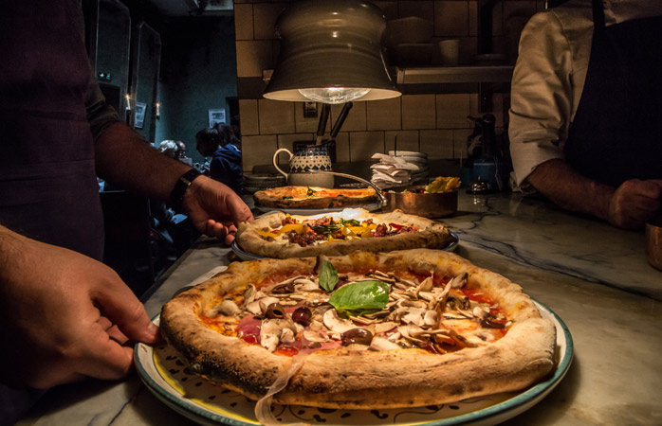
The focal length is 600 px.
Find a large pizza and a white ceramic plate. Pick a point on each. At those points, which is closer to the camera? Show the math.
Large pizza: pixel (362, 331), depth: about 52.2 cm
White ceramic plate: pixel (256, 257), depth: about 75.7 cm
Comparison: 52.2 < 75.7
Closer to the camera: large pizza
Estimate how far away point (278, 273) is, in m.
0.69
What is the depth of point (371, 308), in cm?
57.5
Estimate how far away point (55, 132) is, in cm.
79.2
